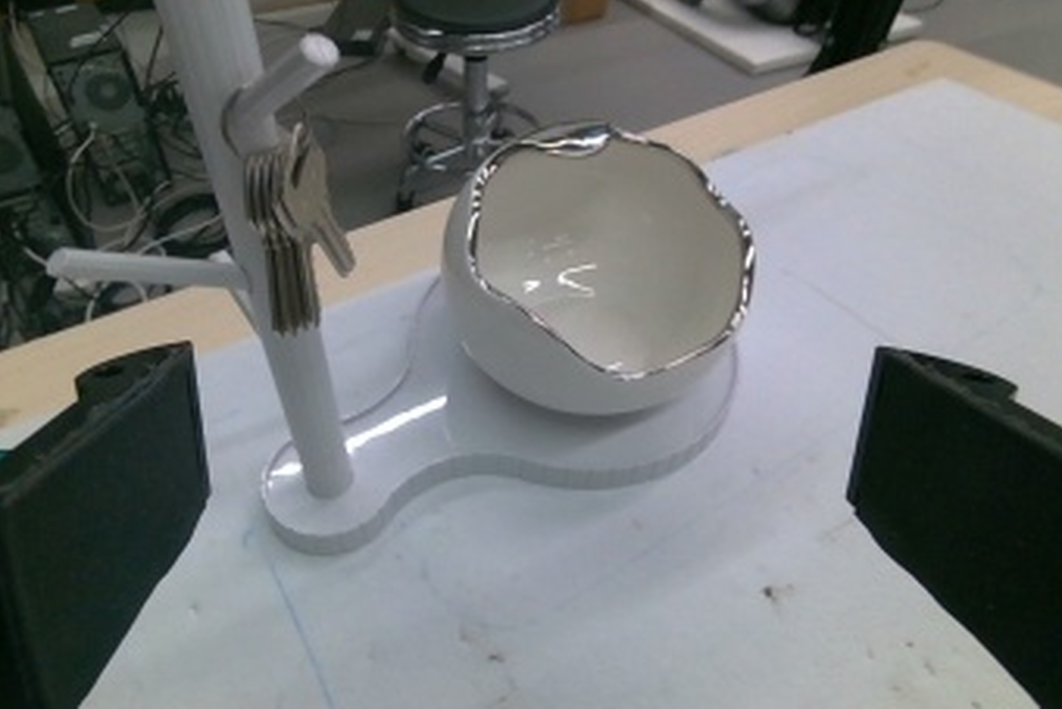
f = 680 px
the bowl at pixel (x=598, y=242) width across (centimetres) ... 12.9
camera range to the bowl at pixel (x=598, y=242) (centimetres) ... 34.7
